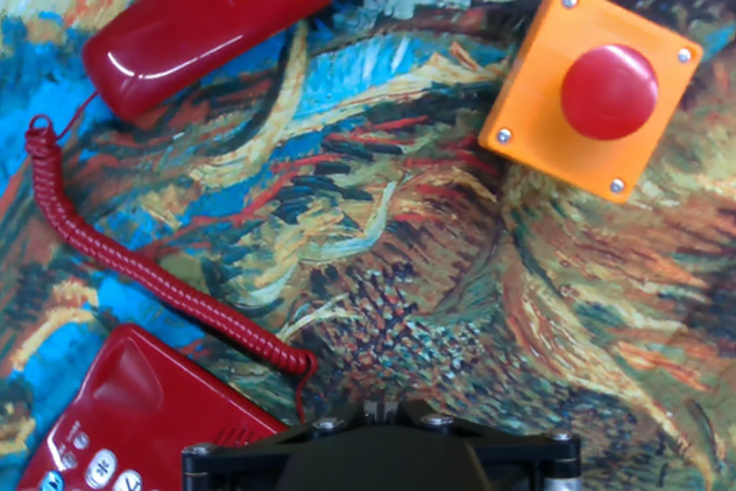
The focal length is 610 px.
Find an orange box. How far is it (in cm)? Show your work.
Location: (526, 134)
Edge pixels: (515, 59), (663, 130)
Size in the image = √((663 - 515)² + (130 - 59)²) = 164 px
Real size ≈ 7.5 cm
Distance = focal length × real size / size in the image = 610 × 7.5 / 164 = 27.9 cm
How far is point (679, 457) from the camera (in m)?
0.38
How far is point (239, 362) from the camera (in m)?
0.37
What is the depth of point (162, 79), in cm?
31.8
